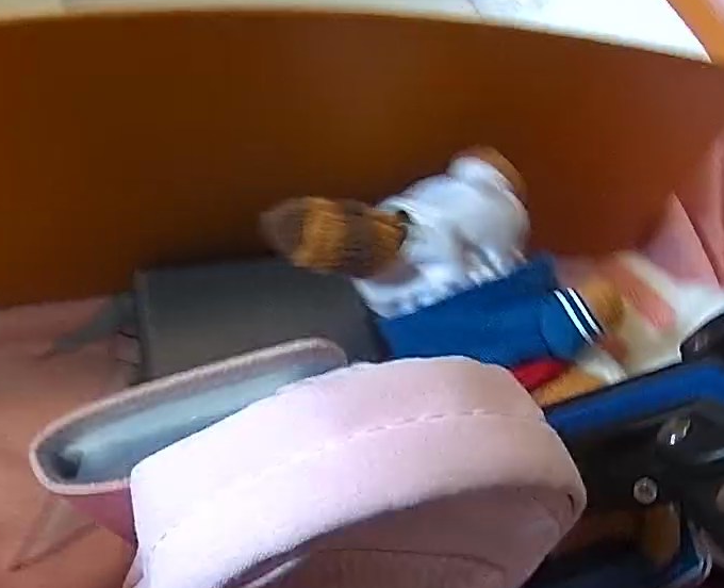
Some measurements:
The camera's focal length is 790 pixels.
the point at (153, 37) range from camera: 18.3 centimeters
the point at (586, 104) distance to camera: 25.6 centimeters
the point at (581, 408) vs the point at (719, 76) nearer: The point at (581, 408)
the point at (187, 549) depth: 11.2 centimeters
